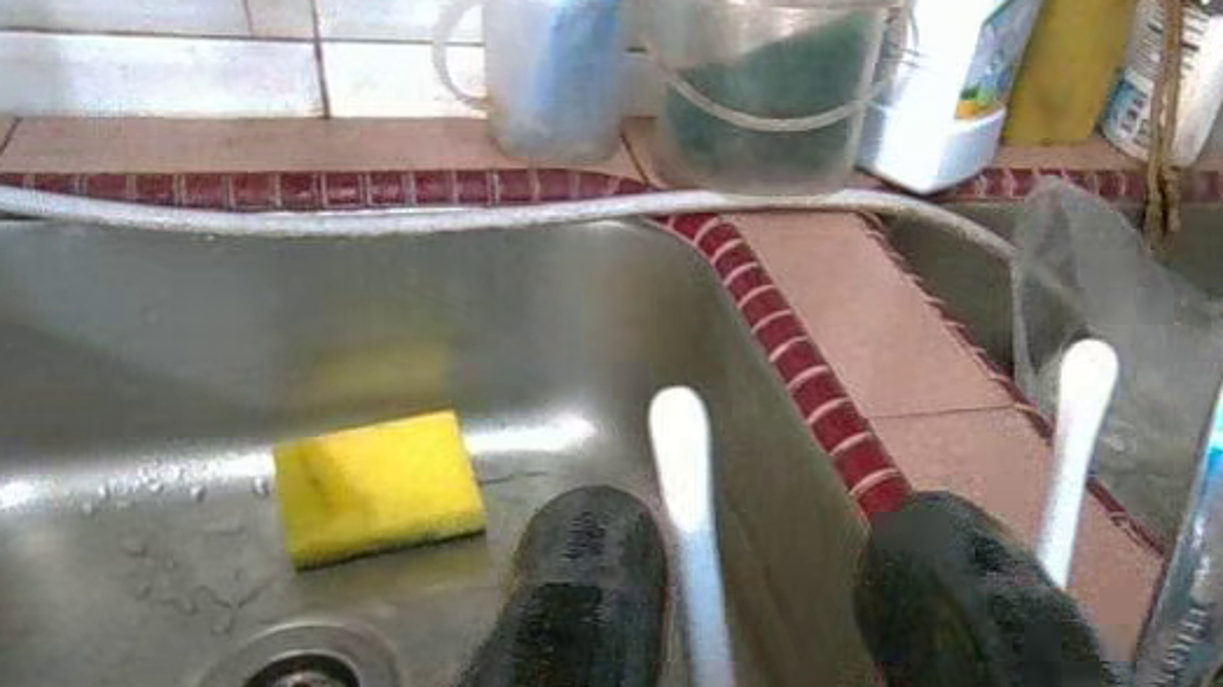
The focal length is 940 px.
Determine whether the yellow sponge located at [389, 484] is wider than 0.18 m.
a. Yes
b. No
b.
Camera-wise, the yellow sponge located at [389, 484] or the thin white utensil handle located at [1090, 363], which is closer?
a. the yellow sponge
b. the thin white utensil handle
b.
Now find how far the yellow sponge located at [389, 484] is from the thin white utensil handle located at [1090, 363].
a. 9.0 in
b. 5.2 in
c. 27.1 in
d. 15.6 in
d.
